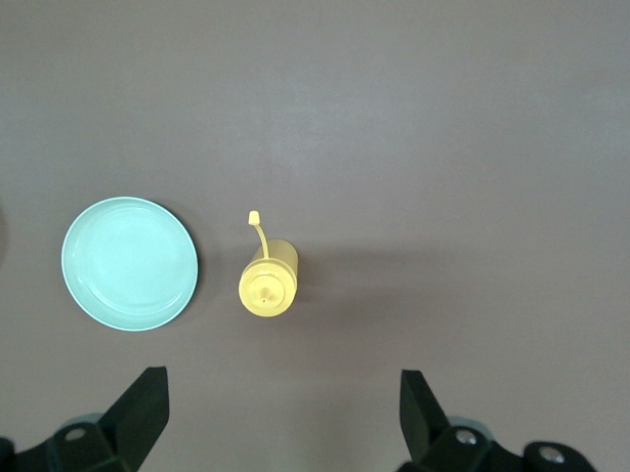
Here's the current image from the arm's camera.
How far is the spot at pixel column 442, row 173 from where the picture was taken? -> The spot at pixel column 442, row 173 sits about 0.571 meters away.
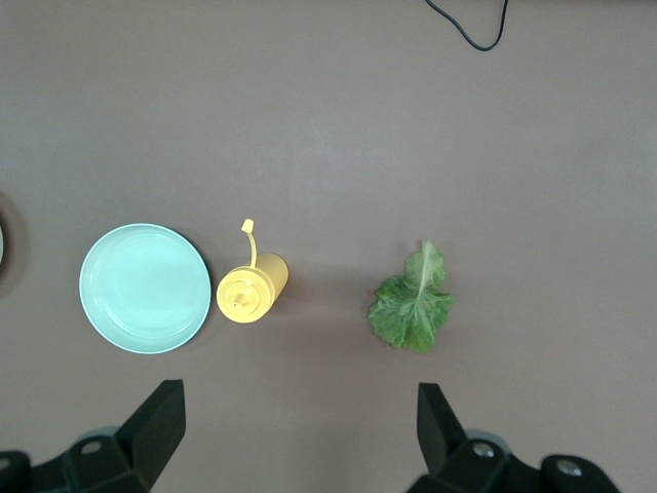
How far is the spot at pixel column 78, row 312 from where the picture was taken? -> The spot at pixel column 78, row 312 sits about 0.621 meters away.
